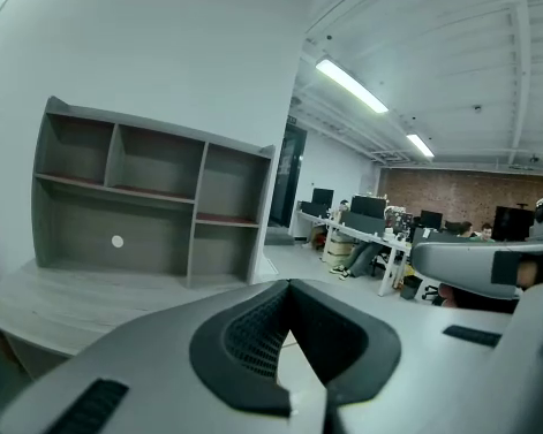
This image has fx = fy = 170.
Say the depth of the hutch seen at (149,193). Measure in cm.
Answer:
50.8
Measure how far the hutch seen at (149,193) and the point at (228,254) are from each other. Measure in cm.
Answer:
43.4
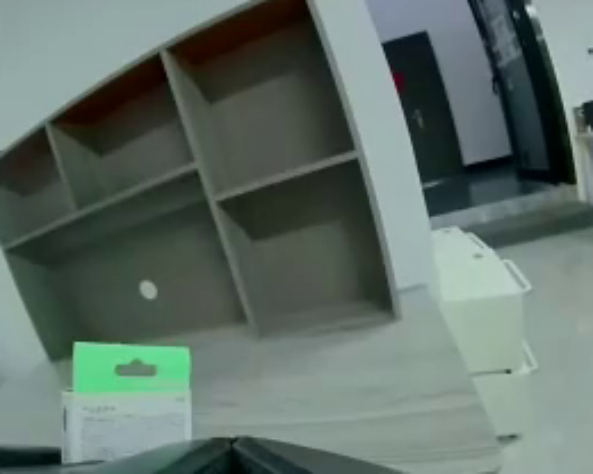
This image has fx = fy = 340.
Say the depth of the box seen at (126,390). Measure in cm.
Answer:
15.4
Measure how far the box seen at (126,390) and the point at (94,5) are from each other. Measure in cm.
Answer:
87.3
